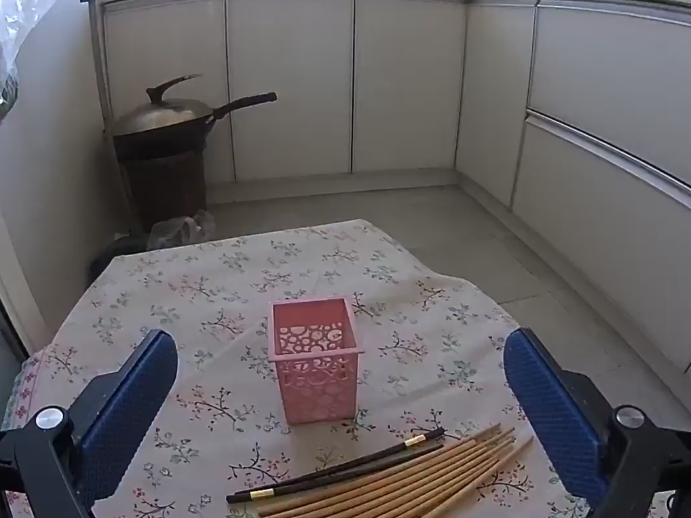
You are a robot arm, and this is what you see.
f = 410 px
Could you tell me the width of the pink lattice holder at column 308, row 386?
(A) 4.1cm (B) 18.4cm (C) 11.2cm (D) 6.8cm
(D) 6.8cm

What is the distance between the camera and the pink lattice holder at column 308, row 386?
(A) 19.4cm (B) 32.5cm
(B) 32.5cm

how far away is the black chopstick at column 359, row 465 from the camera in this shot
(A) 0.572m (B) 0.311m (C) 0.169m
(B) 0.311m

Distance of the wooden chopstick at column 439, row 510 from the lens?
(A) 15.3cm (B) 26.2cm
(B) 26.2cm

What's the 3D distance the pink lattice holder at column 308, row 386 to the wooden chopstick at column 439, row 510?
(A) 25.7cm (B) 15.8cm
(B) 15.8cm

